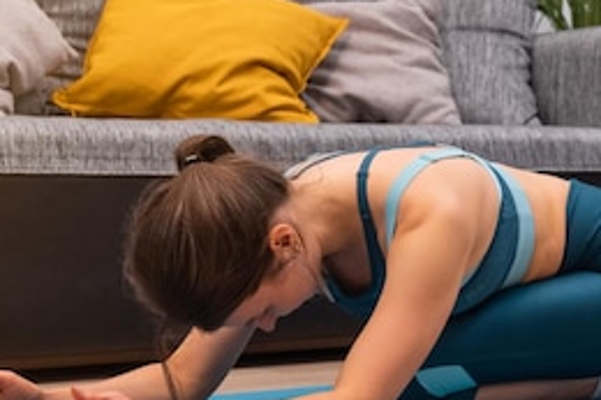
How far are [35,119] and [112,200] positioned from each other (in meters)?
0.19

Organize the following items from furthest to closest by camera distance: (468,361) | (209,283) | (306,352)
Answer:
(306,352)
(468,361)
(209,283)

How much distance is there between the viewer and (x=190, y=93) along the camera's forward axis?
3.39 metres

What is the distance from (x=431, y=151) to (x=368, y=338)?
347mm

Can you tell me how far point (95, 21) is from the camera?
3.61m

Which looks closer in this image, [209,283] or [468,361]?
[209,283]

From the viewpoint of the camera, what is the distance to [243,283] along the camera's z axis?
1.84 meters

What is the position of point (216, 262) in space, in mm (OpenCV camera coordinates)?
(-91, 67, 1818)

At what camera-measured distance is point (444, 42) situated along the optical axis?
3.95 meters

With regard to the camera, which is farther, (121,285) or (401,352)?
(121,285)

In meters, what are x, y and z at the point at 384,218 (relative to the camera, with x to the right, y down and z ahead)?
(0.10, 0.02, 2.04)

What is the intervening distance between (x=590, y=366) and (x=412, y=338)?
590 mm

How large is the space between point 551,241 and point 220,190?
652mm

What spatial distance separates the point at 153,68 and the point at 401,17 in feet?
2.23

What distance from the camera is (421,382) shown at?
7.57 feet

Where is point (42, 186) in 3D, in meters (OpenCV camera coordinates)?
(-0.44, -0.02, 2.87)

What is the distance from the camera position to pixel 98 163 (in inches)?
115

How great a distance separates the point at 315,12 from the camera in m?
3.68

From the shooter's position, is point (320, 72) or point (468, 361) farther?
point (320, 72)

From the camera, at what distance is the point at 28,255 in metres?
2.86

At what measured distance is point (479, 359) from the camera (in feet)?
7.51

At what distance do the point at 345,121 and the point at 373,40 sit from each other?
0.21m

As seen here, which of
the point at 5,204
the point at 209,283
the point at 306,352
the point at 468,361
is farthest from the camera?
the point at 306,352
